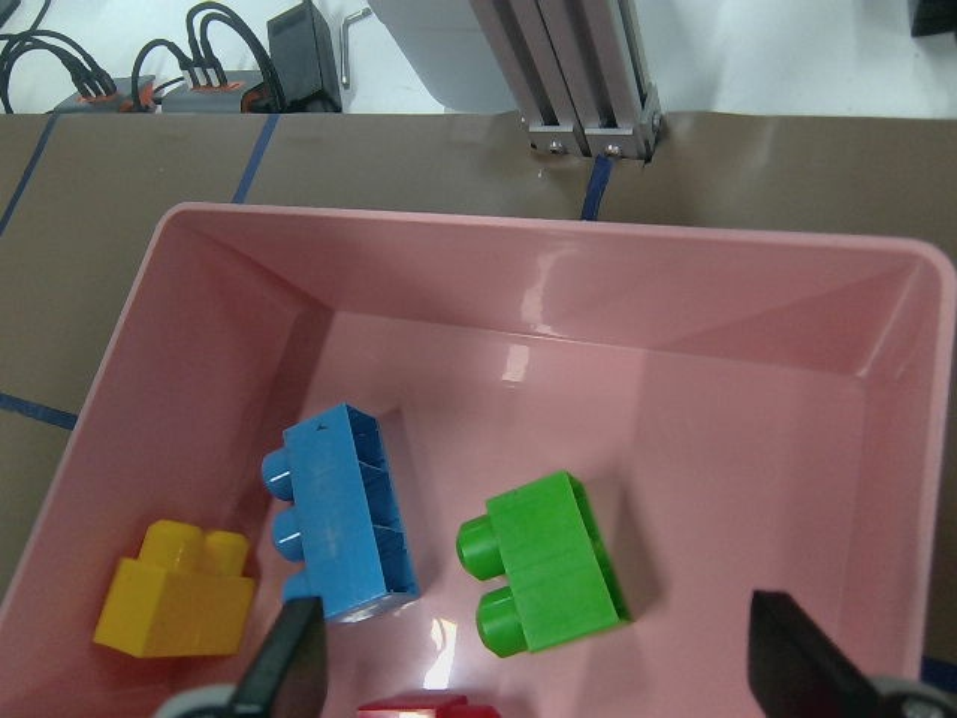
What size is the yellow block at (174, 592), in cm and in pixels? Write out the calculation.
True span ~ 6.5 cm
Endpoints: (114, 579), (247, 608)
Span in the image = sqrt((247 - 114)**2 + (608 - 579)**2) = 136 px
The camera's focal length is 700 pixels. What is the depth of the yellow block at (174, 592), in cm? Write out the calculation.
Distance = focal length * true span / span in the image = 700 * 6.5 / 136 = 33.5 cm
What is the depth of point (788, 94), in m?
0.432
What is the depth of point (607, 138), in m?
0.352
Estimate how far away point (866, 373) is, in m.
0.282
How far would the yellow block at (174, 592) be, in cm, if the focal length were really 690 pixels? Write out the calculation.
Distance = focal length * true span / span in the image = 690 * 6.5 / 136 = 33.0 cm
